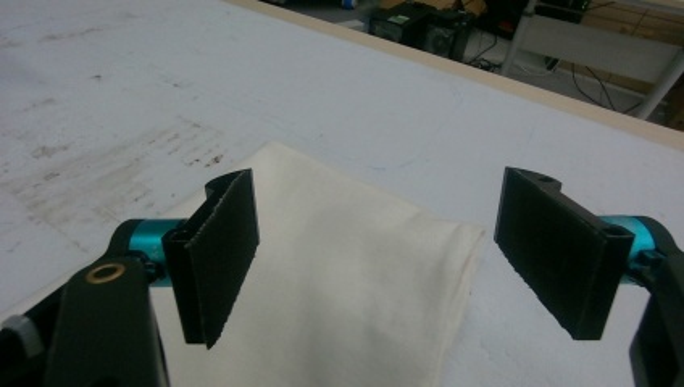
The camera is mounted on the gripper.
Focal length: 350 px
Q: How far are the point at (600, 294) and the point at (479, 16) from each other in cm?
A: 254.5 cm
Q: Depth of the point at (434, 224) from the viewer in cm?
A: 22.3 cm
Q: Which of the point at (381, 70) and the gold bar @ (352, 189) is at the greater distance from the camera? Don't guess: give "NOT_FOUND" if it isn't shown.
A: NOT_FOUND
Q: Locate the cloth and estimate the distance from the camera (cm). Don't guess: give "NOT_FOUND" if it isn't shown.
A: (347, 282), 18.7 cm
